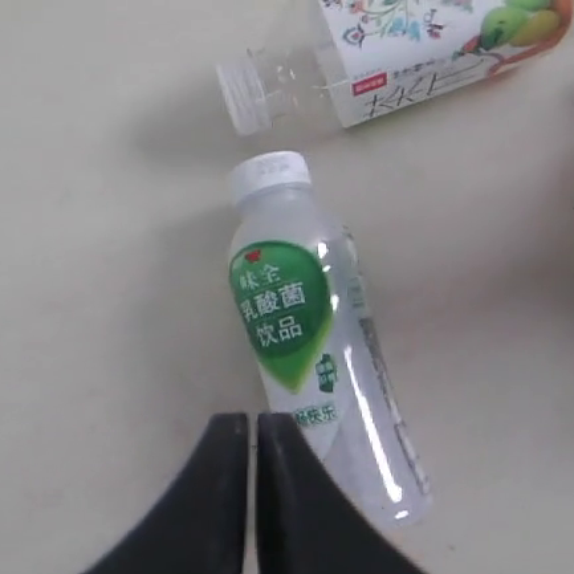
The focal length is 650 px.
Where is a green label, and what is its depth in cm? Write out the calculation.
Position in the image: (279, 284)
Edges: (264, 243), (310, 370)
Apparent span = √((310 − 264)² + (370 − 243)²) = 135 px
Real span ≈ 5.9 cm
Depth = focal length × real span / apparent span = 650 × 5.9 / 135 = 28.4 cm
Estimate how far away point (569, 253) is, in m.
0.34
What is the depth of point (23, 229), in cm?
36.5
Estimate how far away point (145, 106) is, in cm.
37.2
